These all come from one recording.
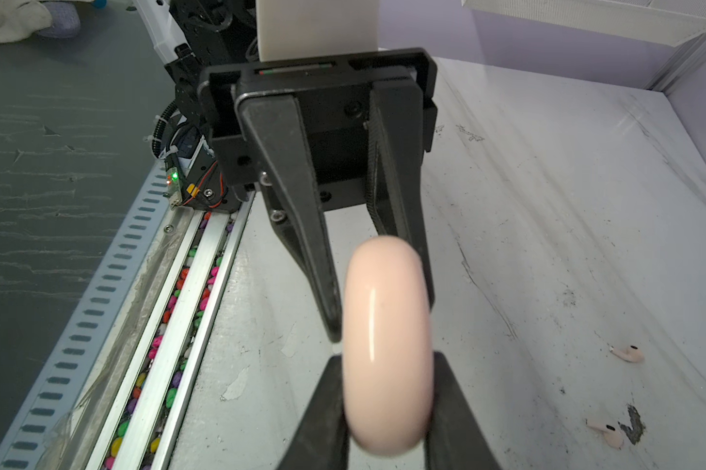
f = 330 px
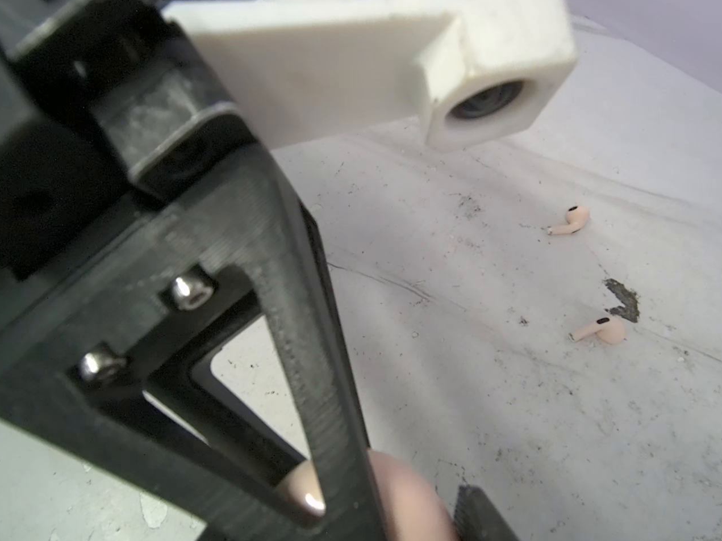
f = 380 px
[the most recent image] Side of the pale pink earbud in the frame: right.
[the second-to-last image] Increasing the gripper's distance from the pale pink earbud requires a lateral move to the left.
